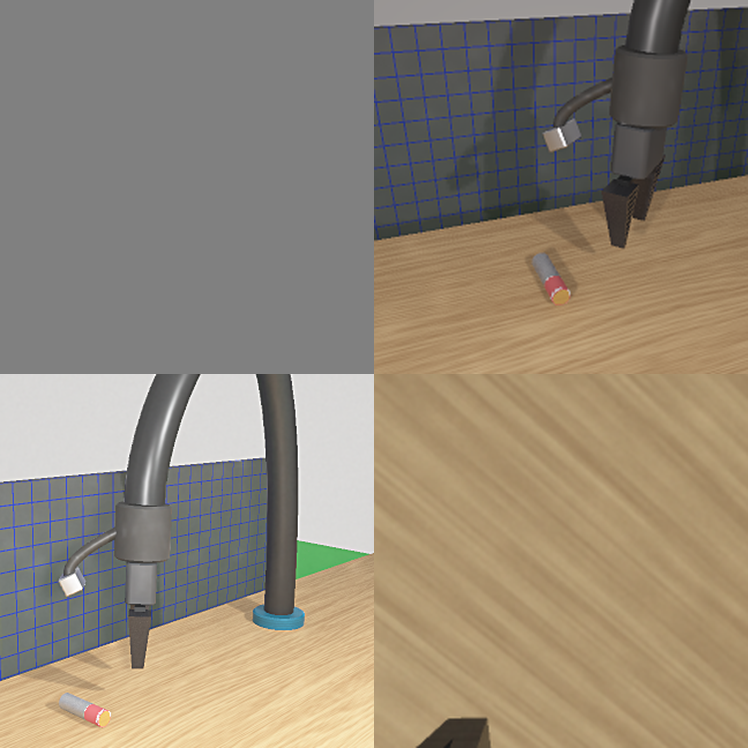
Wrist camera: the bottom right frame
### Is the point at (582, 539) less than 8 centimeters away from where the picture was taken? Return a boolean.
false

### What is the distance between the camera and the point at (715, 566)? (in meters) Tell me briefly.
From where the picture was taken, the point at (715, 566) is about 0.154 meters away.

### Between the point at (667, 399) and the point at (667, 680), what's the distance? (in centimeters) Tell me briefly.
The straight-line distance between the point at (667, 399) and the point at (667, 680) is 5.2 centimeters.

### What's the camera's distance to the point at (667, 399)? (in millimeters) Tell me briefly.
In this image, the depth of the point at (667, 399) is roughly 142 millimeters.

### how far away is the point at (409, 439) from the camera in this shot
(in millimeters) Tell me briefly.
The z-distance from the camera to the point at (409, 439) is 153 millimeters.

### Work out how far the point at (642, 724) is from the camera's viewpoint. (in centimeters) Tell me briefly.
The camera is separated from the point at (642, 724) by 17.1 centimeters.

